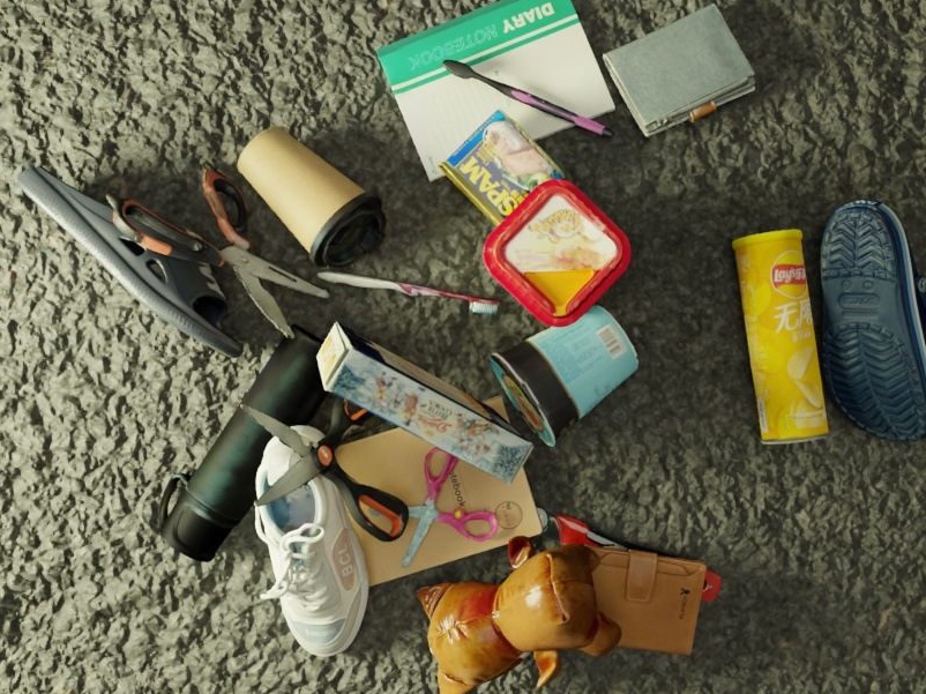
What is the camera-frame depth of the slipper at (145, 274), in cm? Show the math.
Opposite edges: (18, 177), (224, 315)
Actual span across the view ≈ 24.1 cm
Apparent span = sqrt((224 - 18)^2 + (315 - 177)^2) = 248 px
Focal length ≈ 1060 px
Depth = focal length * actual span / apparent span = 1060 * 24.1 / 248 = 103.0 cm
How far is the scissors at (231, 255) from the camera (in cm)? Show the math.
Opposite edges: (111, 214), (290, 326)
Actual span across the view ≈ 20.3 cm
Apparent span = sqrt((290 - 111)^2 + (326 - 214)^2) = 211 px
Depth = focal length * actual span / apparent span = 1060 * 20.3 / 211 = 102.0 cm
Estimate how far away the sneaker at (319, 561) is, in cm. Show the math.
Opposite edges: (297, 453), (314, 655)
Actual span across the view ≈ 19.4 cm
Apparent span = sqrt((314 - 297)^2 + (655 - 453)^2) = 203 px
Depth = focal length * actual span / apparent span = 1060 * 19.4 / 203 = 101.3 cm
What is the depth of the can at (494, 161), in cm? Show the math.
Opposite edges: (497, 110), (563, 178)
Actual span across the view ≈ 9.6 cm
Apparent span = sqrt((563 - 497)^2 + (178 - 110)^2) = 95 px
Depth = focal length * actual span / apparent span = 1060 * 9.6 / 95 = 107.1 cm
